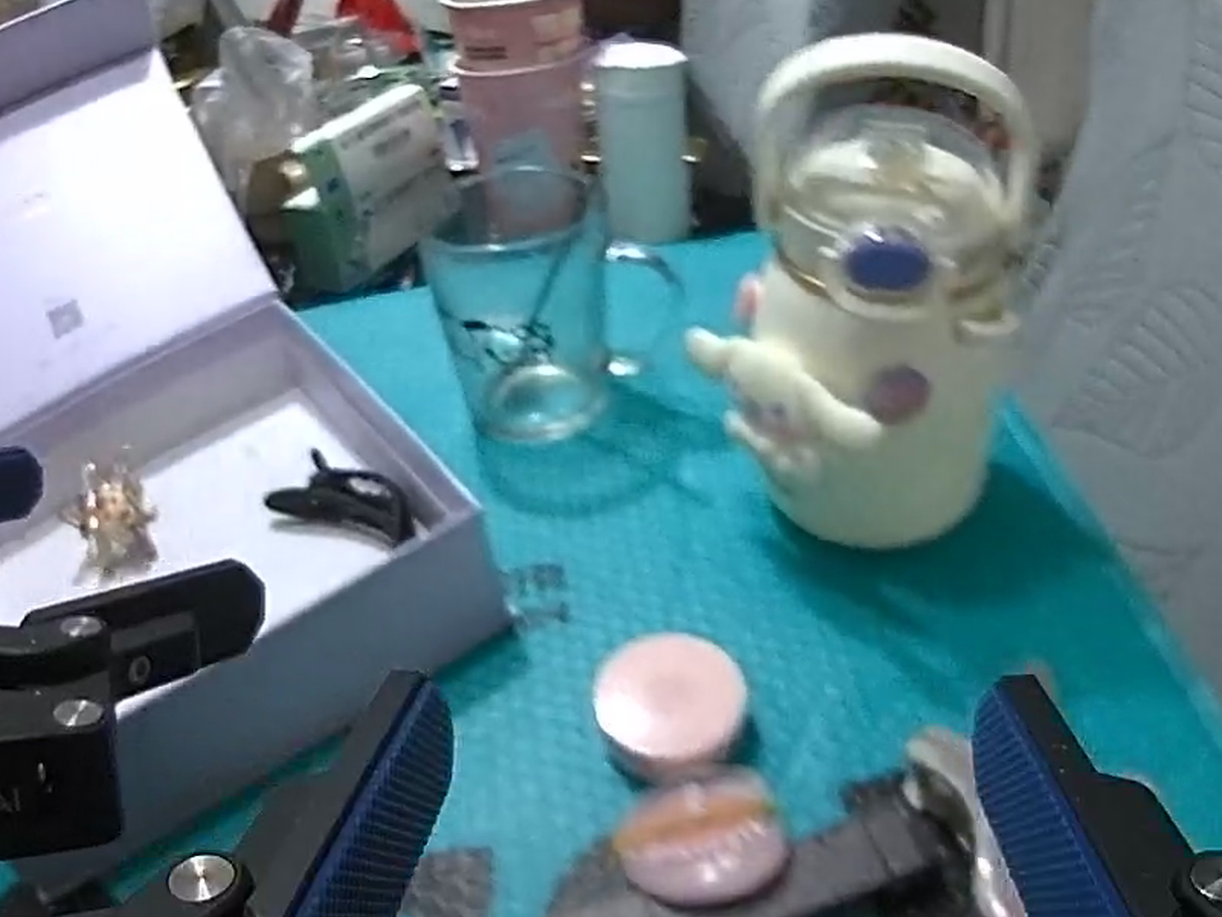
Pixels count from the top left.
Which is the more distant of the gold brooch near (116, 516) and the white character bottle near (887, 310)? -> The gold brooch
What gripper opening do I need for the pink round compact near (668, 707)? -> Approximately 5.1 cm
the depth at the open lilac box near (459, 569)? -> Approximately 32.7 cm
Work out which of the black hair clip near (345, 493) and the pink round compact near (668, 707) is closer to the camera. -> The pink round compact
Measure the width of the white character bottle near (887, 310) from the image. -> Approximately 9.2 cm
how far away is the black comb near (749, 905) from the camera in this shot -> Approximately 24.4 cm
